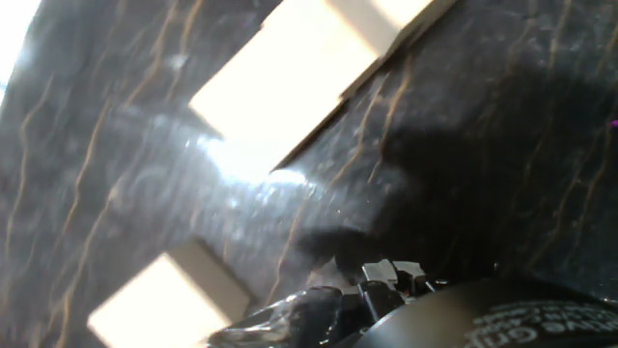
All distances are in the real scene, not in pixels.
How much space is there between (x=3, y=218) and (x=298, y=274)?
204mm

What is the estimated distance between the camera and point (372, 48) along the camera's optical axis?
0.237 m

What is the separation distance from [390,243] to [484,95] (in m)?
0.119

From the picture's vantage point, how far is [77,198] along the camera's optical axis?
297 mm

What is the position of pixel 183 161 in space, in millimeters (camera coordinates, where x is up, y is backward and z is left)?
(10, -297, 89)

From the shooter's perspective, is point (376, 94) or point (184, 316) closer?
point (184, 316)

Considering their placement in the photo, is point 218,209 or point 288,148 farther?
point 218,209

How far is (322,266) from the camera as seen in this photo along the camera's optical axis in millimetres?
301

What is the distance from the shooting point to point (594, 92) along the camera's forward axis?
0.979ft

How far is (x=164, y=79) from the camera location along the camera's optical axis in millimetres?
294

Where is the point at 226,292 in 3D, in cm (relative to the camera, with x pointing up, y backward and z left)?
(-7.1, -27.1, 5.5)

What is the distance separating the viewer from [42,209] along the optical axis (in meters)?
0.297

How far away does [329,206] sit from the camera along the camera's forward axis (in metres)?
0.300

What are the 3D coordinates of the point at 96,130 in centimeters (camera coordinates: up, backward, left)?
(3.1, -29.5, 14.7)

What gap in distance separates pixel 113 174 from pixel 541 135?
0.957 ft

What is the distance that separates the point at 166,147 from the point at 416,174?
0.562ft

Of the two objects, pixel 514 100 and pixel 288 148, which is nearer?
pixel 288 148

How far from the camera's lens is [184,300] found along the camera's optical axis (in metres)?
0.242

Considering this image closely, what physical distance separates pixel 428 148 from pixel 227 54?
150mm

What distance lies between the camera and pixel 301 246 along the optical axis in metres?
0.301

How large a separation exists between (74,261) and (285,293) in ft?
0.475
